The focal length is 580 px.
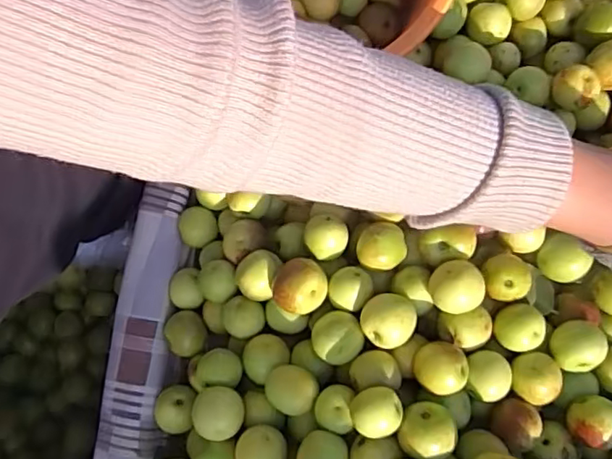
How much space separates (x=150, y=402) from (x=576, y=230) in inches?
12.25

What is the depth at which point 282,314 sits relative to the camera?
1.336 ft

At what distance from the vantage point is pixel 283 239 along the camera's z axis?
0.43 m

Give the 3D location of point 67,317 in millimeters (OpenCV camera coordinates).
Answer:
(-286, 105, 686)

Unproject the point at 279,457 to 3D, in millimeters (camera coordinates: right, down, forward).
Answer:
(-17, 144, 361)

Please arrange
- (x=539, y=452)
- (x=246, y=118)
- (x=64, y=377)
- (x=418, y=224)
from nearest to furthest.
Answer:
(x=246, y=118) → (x=418, y=224) → (x=539, y=452) → (x=64, y=377)

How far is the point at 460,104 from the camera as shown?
27.2 centimetres

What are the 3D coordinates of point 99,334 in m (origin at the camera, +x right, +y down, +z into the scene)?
(-0.244, 0.124, 0.678)

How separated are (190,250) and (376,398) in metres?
0.20

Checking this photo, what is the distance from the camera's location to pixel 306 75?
0.771 ft

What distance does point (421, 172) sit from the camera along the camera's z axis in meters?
0.27

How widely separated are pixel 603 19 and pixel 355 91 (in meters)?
0.31

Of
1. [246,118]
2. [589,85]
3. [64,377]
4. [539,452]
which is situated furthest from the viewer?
[64,377]

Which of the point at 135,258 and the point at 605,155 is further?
the point at 135,258

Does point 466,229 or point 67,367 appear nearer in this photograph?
point 466,229

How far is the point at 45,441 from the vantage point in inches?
25.41

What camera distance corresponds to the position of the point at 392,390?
349mm

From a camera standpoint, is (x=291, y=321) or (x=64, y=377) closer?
(x=291, y=321)

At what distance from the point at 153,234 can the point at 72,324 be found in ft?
0.97

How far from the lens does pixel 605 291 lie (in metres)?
0.39

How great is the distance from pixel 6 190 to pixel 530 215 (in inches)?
14.86

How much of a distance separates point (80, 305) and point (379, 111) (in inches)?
21.81

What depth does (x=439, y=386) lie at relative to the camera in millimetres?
356
